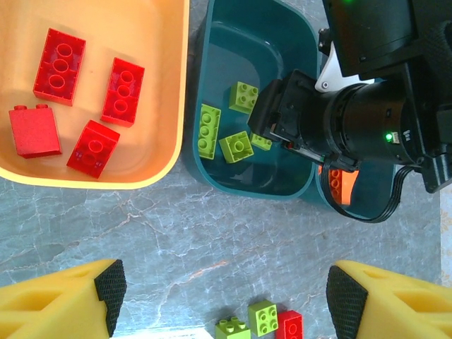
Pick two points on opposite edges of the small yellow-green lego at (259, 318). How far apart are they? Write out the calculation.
True size ≈ 3.6 cm
Opposite edges: (249, 320), (277, 316)
Apparent size = √((277 - 249)² + (320 - 316)²) = 28 px
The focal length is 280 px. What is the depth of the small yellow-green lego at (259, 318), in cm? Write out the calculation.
Depth = focal length × true size / apparent size = 280 × 3.6 / 28 = 36.0 cm
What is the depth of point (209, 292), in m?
0.337
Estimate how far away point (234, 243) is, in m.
0.359
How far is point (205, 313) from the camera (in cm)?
33.2
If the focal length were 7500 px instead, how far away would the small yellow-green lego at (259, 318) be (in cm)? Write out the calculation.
Depth = focal length × true size / apparent size = 7500 × 3.6 / 28 = 964.3 cm
